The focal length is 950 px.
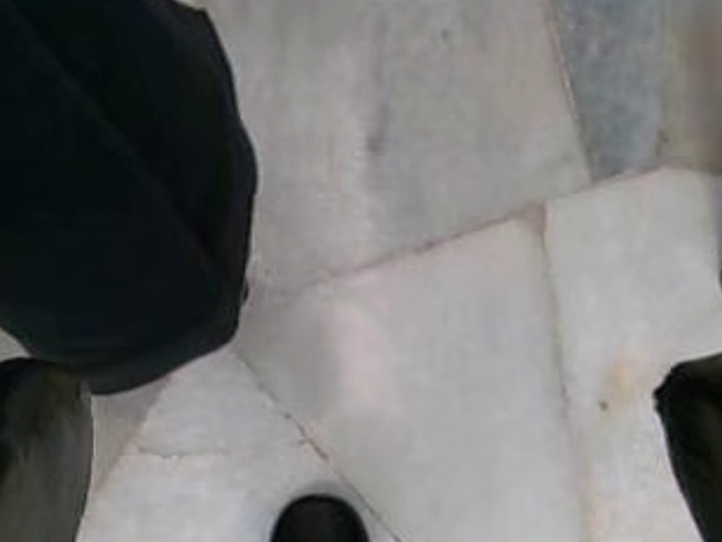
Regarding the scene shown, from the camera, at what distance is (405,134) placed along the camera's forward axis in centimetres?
65.2

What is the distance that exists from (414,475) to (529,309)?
0.435 ft

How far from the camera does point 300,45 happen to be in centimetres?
66.3

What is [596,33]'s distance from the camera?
0.656 metres

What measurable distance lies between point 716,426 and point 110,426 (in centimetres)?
57.9

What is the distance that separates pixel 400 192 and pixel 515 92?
102 mm

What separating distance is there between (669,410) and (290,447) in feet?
1.768

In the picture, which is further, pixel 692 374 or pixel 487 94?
pixel 487 94

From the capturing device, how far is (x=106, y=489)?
2.052ft

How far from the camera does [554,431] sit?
0.627 meters

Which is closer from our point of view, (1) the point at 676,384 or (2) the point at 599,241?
(1) the point at 676,384

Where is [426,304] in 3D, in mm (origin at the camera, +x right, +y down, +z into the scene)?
(42, 23, 637)

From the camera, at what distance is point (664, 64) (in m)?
0.650

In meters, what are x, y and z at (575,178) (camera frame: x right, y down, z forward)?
(0.140, -0.061, 0.644)

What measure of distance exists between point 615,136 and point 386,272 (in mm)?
174

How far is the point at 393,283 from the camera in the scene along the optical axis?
2.095ft

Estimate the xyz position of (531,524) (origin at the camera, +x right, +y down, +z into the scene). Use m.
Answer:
(0.109, 0.164, 0.622)

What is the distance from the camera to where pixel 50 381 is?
0.089 meters

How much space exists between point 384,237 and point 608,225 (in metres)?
0.146

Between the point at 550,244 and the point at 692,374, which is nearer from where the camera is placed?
the point at 692,374

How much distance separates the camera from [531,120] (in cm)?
65.1
